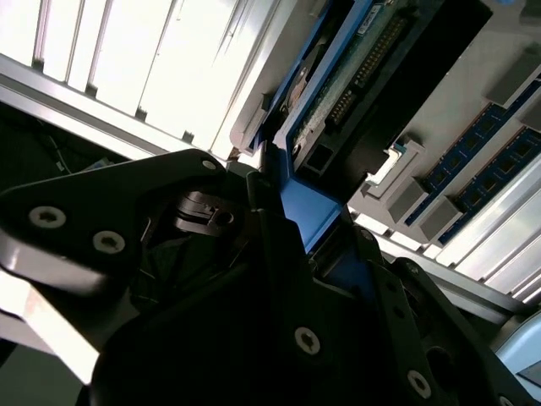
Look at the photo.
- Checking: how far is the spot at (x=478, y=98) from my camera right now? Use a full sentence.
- In camera coordinates, the spot at (x=478, y=98) has a depth of 24 centimeters.
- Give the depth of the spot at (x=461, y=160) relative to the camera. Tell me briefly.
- The scene depth at the spot at (x=461, y=160) is 24 centimeters.
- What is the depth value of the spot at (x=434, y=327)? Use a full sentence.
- The spot at (x=434, y=327) appears at a camera distance of 10 centimeters.
